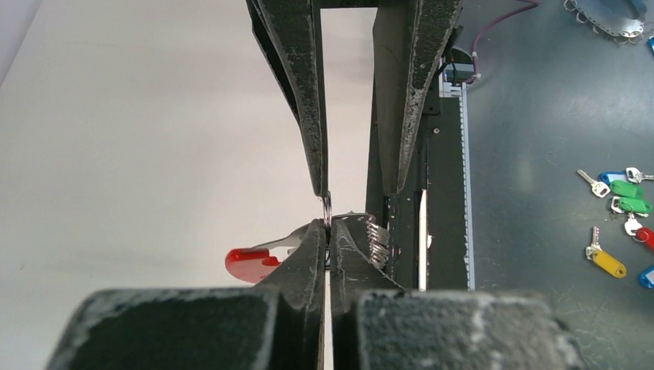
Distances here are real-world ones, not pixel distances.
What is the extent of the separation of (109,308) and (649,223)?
690 mm

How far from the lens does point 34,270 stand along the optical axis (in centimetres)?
53.3

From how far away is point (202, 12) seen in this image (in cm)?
69.0

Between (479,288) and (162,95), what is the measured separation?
2.053ft

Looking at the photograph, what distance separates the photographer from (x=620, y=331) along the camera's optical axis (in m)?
0.454

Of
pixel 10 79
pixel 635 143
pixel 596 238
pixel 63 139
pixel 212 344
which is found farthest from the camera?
pixel 10 79

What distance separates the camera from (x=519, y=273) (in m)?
0.486

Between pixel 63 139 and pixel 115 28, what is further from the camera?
pixel 115 28

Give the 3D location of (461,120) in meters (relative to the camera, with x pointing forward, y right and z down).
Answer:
(0.573, 0.229, -0.110)

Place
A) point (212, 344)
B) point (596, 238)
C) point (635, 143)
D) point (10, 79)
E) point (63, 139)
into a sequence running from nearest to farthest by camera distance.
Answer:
point (212, 344), point (596, 238), point (635, 143), point (63, 139), point (10, 79)

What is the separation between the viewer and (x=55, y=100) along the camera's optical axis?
637 mm

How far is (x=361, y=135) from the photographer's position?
0.582 meters

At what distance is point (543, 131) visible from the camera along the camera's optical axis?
1.832 feet

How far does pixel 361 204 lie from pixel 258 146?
200 mm

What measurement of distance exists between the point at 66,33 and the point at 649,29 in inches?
44.22

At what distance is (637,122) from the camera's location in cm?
55.6

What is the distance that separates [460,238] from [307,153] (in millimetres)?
453

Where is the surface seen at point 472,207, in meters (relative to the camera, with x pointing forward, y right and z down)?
(0.522, 0.225, 0.036)

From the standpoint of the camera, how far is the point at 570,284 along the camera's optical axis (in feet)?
1.565

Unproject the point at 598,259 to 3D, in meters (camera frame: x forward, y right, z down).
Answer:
(0.483, 0.394, 0.108)

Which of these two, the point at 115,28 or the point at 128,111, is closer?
the point at 128,111

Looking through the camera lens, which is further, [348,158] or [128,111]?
[128,111]

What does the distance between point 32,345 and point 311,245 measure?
61.0 centimetres
